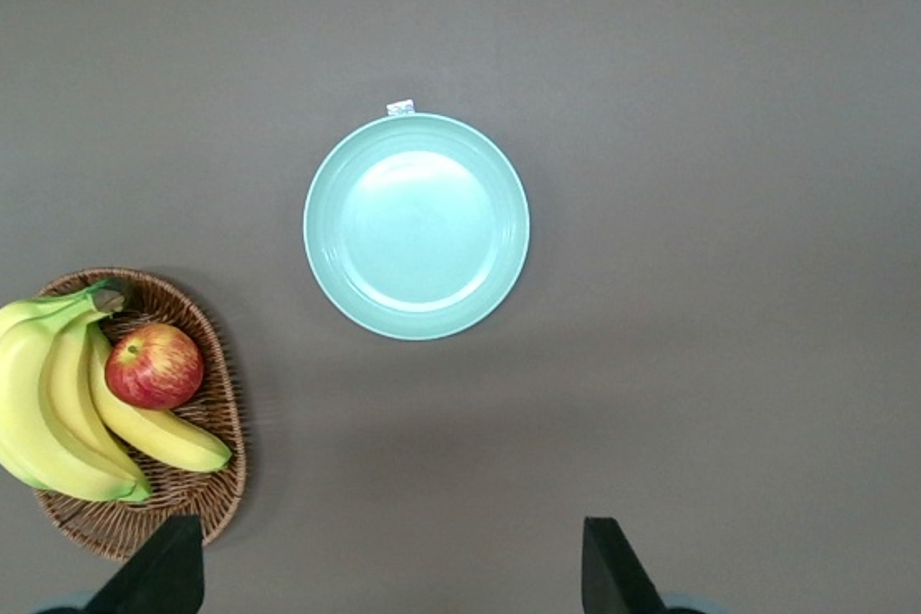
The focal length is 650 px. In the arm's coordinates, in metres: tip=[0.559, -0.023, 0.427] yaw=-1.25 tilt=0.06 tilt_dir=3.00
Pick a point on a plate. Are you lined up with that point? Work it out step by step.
Plate: pixel (417, 213)
Where the gripper would land: (437, 289)
Gap right in the picture ≈ -0.017 m
Gap up in the picture ≈ 0.068 m
Picture right, in the arm's axes = (cos(yaw), sin(yaw)) = (cos(-1.25), sin(-1.25)) = (0.315, -0.949)
Picture up, in the arm's axes = (-sin(yaw), cos(yaw)) = (0.949, 0.315)
Move = gap right × picture right + gap up × picture up = -0.017 × (0.315, -0.949) + 0.068 × (0.949, 0.315) = (0.059, 0.038) m
Goal = tip + move = (0.559, -0.023) + (0.059, 0.038) = (0.618, 0.015) m
Distance to move = √(0.059² + 0.038²) = 0.070 m
Lined up (within 0.02 m)? 0.070 ≥ 0.02, so no
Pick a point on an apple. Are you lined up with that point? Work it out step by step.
Apple: pixel (155, 367)
Where the gripper would land: (437, 289)
Gap right in the picture ≈ -0.235 m
Gap up in the picture ≈ -0.055 m
Picture right, in the arm's axes = (cos(yaw), sin(yaw)) = (cos(-1.25), sin(-1.25)) = (0.315, -0.949)
Picture up, in the arm's axes = (-sin(yaw), cos(yaw)) = (0.949, 0.315)
Move = gap right × picture right + gap up × picture up = -0.235 × (0.315, -0.949) + (-0.055) × (0.949, 0.315) = (-0.126, 0.206) m
Goal = tip + move = (0.559, -0.023) + (-0.126, 0.206) = (0.433, 0.183) m
Distance to move = √((-0.126)² + 0.206²) = 0.241 m
Lined up (within 0.02 m)? 0.241 ≥ 0.02, so no
